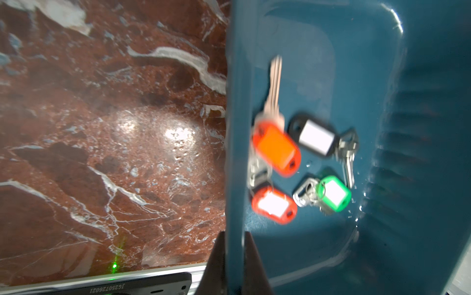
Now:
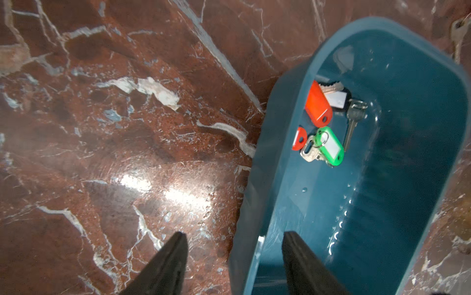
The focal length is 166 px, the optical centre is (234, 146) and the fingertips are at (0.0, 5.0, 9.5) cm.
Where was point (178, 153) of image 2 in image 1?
[118, 99]
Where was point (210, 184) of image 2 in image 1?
[174, 133]
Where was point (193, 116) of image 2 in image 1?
[119, 42]
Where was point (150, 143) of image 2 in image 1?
[73, 90]
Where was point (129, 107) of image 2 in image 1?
[10, 37]
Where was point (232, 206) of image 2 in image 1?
[207, 153]
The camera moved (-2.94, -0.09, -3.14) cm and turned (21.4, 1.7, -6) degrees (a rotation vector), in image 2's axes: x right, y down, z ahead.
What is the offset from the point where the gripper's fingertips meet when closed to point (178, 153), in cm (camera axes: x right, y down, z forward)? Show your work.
Match in image 1: (118, 99)
Lens distortion: small
With the camera's turn undone = (118, 99) rotated by (-21.4, -1.7, 6) degrees = (118, 150)
Parallax in x = 118 - 178 = -60 px
Pixels from centre = 118 - 234 = -116 px
Depth = (focal length × move right - pixels from centre × move ahead) / parallax = (166 × (-2.94) - (-116) × (-3.14)) / (-60) = (-488.04 - 364.24) / (-60) = -852.28 / (-60) = 14.2 cm
Right of the camera = (x - centre x) × depth / focal length = (178 - 234) × 14.2 / 166 = -4.8 cm
Down from the camera = (y - centre y) × depth / focal length = (153 - 146) × 14.2 / 166 = 0.6 cm
From the fingertips = (right, down, depth) - fingertips = (-4.8, 0.6, 14.2) - (0.0, 5.0, 9.5) = (-4.8, -4.4, 4.7) cm
If I closed now, would that point be between the fingertips? no
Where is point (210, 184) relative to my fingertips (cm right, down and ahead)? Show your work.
Match in image 1: (174, 133)
Lens distortion: small
With the camera's turn undone = (174, 133) rotated by (-21.4, -1.7, 6) degrees = (165, 190)
Parallax in x = 165 - 210 = -45 px
Pixels from centre = 165 - 234 = -69 px
Depth = (focal length × move right - pixels from centre × move ahead) / parallax = (166 × (-2.94) - (-69) × (-3.14)) / (-45) = (-488.04 - 216.66) / (-45) = -704.7 / (-45) = 15.7 cm
Right of the camera ≈ -2.3 cm
Down from the camera ≈ 3.4 cm
From the fingertips = (right, down, depth) - fingertips = (-2.3, 3.4, 15.7) - (0.0, 5.0, 9.5) = (-2.3, -1.6, 6.2) cm
If I closed now, would that point be between the fingertips? no
